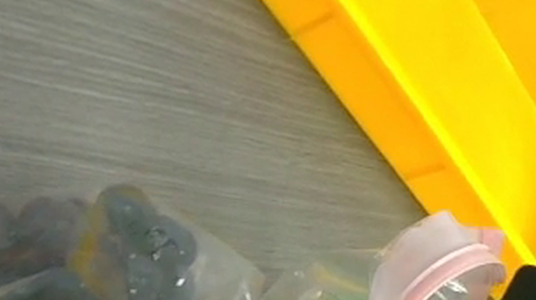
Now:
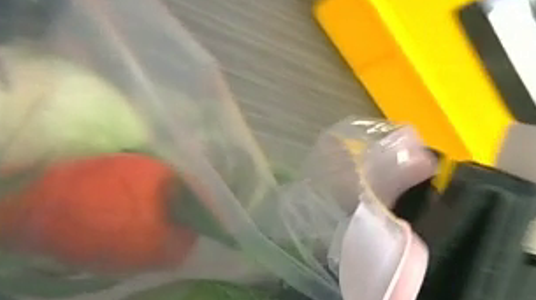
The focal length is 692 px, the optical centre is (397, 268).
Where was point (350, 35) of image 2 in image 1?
out of view
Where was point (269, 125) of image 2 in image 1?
[199, 101]
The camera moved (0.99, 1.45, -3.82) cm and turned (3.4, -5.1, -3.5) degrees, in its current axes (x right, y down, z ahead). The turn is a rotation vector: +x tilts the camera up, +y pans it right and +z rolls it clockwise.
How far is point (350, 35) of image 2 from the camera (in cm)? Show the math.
Match in image 1: out of view, so can't triangulate
Depth by eye ≈ 45.5 cm
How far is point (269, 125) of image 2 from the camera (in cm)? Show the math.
Match in image 1: (199, 101)
Lens distortion: small
Without the rotation = (199, 101) rotated by (-3.4, 5.1, 3.5) degrees = (275, 137)
Shift in y = 137 - 125 = 12 px
Pixels from centre = 137 - 268 = -131 px
Depth = (focal length × move down - pixels from centre × move ahead) / shift = (692 × 1.45 - (-131) × (-3.82)) / 12 = (1003.4 - 500.42) / 12 = 502.98 / 12 = 41.9 cm
